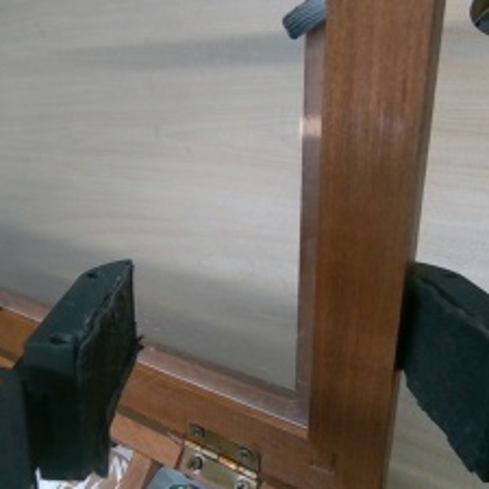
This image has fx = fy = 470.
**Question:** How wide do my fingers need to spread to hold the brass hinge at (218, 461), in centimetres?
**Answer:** 1.1 cm

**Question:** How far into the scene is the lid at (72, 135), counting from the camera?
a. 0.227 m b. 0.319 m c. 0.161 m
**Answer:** b. 0.319 m

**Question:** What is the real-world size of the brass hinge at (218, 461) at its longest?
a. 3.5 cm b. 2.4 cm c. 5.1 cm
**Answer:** b. 2.4 cm

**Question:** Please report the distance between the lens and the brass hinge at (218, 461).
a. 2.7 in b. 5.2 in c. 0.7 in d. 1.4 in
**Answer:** b. 5.2 in

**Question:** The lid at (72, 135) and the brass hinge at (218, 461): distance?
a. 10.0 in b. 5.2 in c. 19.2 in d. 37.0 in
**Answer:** a. 10.0 in

